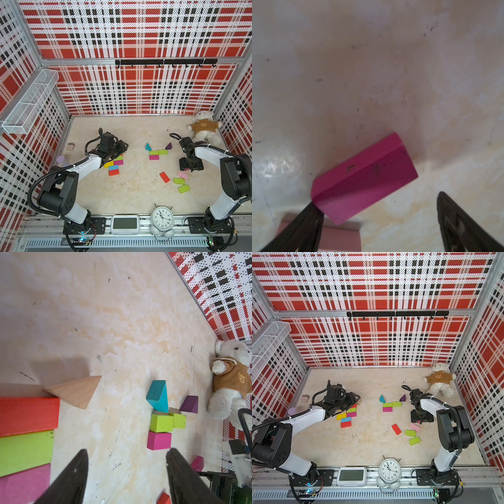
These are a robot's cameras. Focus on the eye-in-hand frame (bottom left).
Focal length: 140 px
Input: In this picture, the tan triangle at (76, 390) is left of the gripper or right?
Output: left
Input: how far forward must the claw go to be level with the tan triangle at (76, 390)
Output: 5.9 centimetres
Input: Give the up/down error between the gripper's forward axis and the tan triangle at (76, 390), measured in the wrist camera view.
Output: up by 1.2 centimetres
